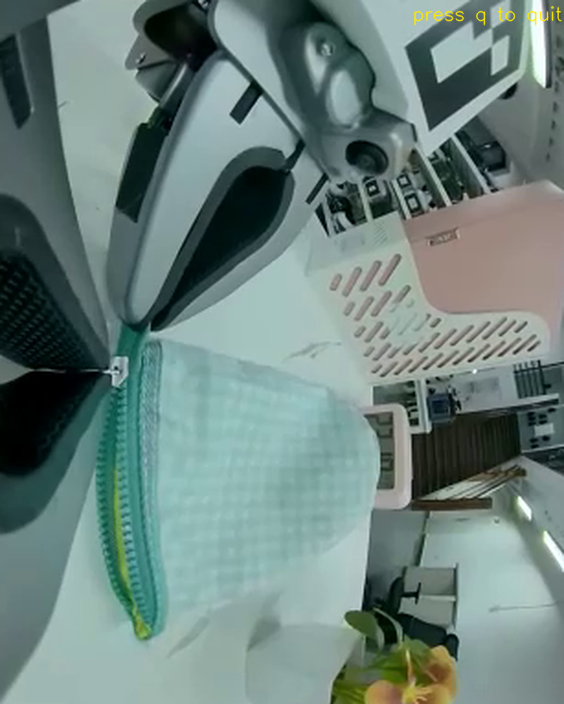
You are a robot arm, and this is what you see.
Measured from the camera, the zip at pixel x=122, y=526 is three inches away.
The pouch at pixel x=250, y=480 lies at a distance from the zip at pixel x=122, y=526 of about three inches.
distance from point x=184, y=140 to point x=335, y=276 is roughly eleven inches
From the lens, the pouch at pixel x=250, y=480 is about six inches away.
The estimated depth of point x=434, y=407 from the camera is eighty-six inches.
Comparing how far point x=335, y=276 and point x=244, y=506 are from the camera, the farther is point x=335, y=276.
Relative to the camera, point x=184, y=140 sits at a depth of three inches.
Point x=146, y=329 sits four inches from the camera.
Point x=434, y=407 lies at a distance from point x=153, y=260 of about ninety-nine inches.
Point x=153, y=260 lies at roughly four inches from the camera.
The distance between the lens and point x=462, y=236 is eleven inches.
